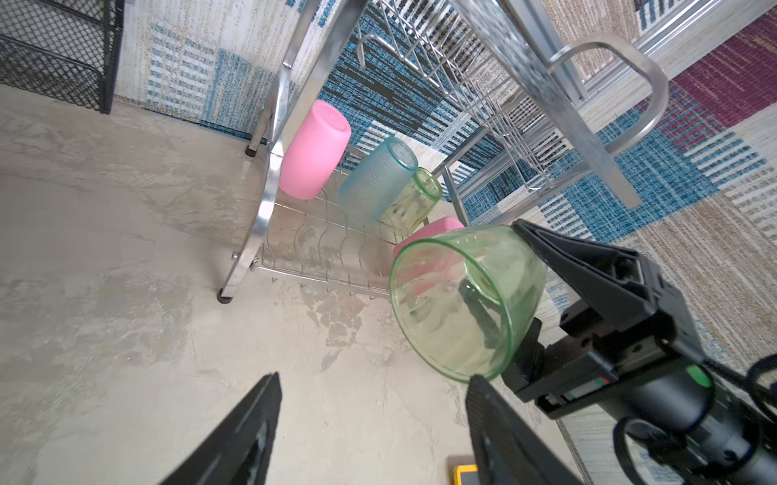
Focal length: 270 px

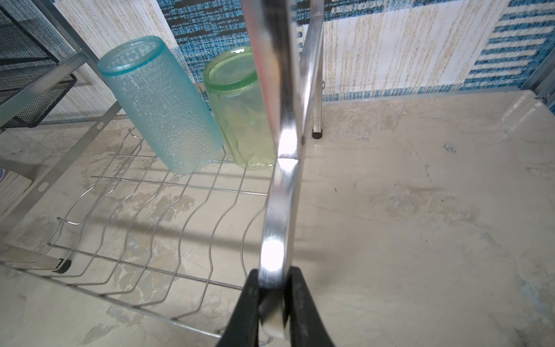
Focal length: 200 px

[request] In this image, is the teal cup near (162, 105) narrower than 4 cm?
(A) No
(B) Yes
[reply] A
